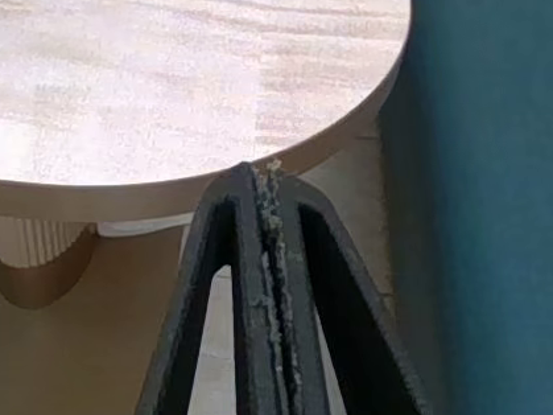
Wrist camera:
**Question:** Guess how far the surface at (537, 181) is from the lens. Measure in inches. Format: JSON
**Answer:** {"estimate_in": 31}

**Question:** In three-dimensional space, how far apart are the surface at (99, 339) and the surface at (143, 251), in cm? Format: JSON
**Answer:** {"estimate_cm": 16}

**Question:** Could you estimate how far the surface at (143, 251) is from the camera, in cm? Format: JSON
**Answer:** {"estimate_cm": 123}

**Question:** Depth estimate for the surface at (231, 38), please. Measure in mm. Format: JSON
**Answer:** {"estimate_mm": 381}

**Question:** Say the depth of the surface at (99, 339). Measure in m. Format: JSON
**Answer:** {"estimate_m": 1.12}

